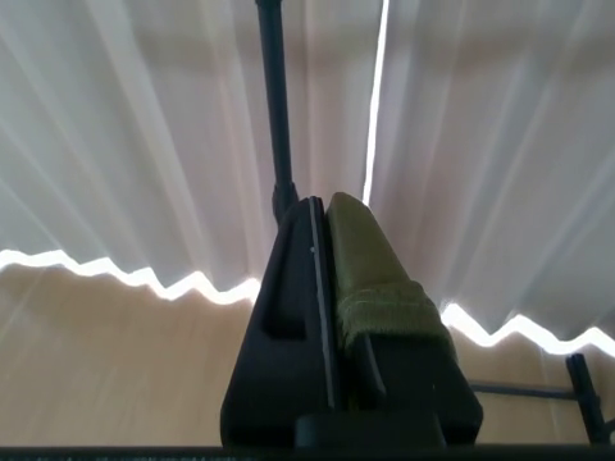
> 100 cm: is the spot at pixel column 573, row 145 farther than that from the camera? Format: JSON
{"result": false}
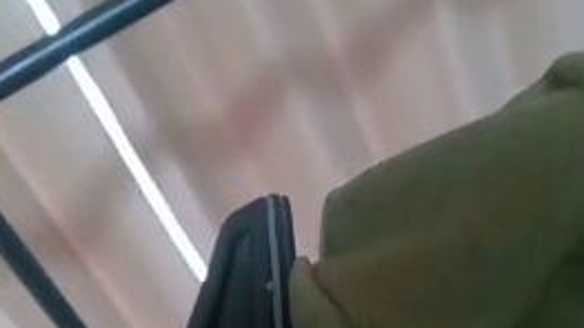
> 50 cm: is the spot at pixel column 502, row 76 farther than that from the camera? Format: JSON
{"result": true}
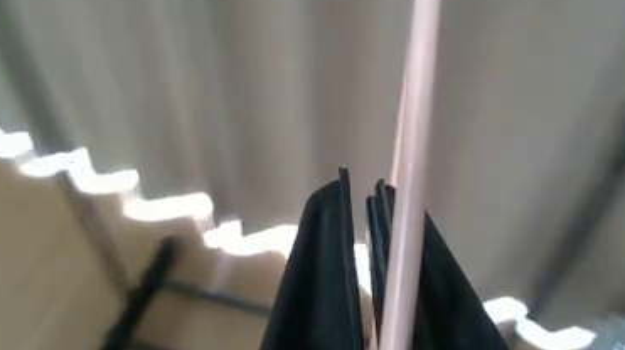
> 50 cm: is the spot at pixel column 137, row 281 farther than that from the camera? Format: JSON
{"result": true}
